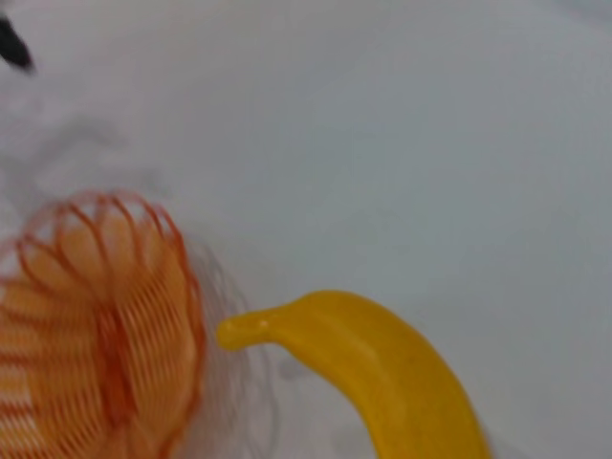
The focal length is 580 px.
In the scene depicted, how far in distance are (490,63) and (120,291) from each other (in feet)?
0.988

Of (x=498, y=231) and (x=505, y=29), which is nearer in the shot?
(x=498, y=231)

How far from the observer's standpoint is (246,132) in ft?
1.428

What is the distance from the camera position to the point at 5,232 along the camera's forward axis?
1.374ft

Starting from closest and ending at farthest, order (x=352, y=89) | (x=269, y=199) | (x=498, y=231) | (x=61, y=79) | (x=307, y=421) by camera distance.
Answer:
(x=307, y=421), (x=498, y=231), (x=269, y=199), (x=352, y=89), (x=61, y=79)

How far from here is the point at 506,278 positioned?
0.306 meters

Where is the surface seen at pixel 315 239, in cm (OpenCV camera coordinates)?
(0.2, 0.5, 35.3)

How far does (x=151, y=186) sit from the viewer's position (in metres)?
0.417

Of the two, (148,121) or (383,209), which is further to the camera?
(148,121)

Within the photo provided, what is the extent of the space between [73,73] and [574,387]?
49.7cm

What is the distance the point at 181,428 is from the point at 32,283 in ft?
0.487

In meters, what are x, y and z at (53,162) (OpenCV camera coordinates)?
(-0.205, -0.054, 0.462)

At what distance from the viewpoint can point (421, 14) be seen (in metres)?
0.486

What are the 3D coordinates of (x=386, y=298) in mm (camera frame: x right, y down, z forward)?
(41, 37, 315)

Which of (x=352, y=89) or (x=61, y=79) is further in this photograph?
(x=61, y=79)

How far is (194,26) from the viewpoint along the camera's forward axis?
21.97 inches

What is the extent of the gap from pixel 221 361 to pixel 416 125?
8.13 inches

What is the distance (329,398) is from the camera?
0.934ft

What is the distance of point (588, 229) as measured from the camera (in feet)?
1.031

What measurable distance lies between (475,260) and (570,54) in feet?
0.627

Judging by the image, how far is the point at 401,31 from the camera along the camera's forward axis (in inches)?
18.81

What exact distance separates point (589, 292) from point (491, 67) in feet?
0.654

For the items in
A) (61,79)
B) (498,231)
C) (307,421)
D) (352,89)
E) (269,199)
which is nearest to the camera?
(307,421)
